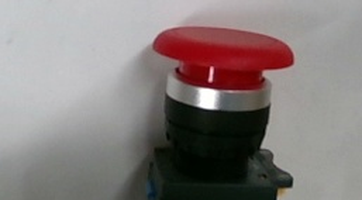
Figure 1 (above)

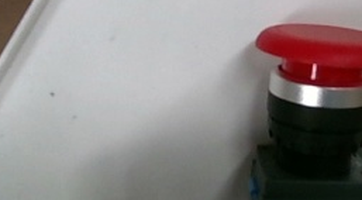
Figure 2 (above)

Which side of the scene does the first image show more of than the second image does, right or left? right
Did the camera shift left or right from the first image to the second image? left
